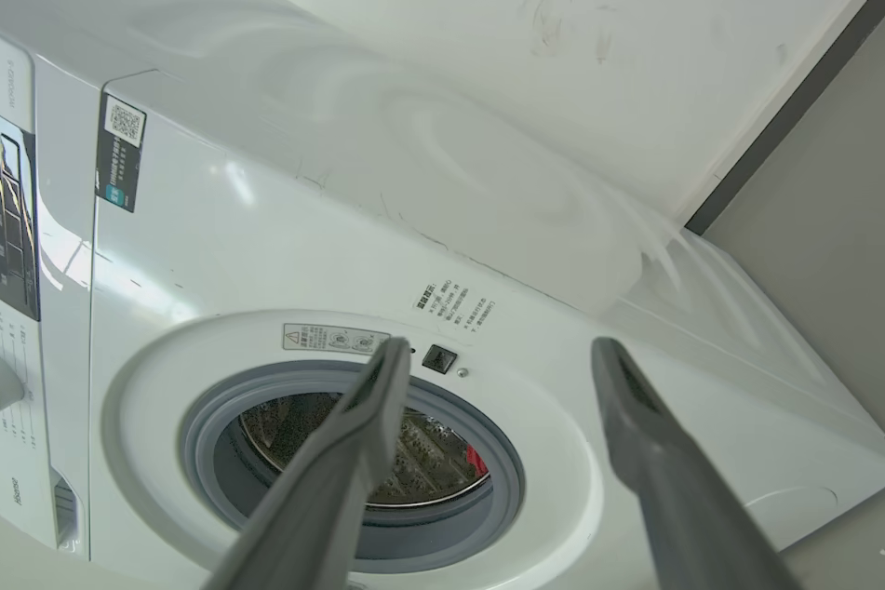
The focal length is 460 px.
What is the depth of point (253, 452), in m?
0.547
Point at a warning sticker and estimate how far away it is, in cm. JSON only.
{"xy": [449, 301], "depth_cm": 31.4}
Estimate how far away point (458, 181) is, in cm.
40.1
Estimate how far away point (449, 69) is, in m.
0.791
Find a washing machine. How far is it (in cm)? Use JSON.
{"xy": [238, 203], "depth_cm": 27.4}
